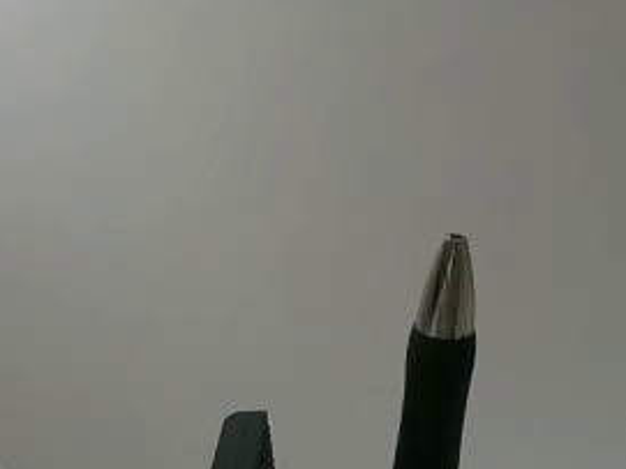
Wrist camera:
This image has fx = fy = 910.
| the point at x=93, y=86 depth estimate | 0.622 m. |
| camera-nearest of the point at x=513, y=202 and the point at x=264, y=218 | The point at x=513, y=202. |
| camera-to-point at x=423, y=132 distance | 0.509 m. |
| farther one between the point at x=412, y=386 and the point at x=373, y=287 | The point at x=373, y=287. |
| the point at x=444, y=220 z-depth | 0.530 m. |
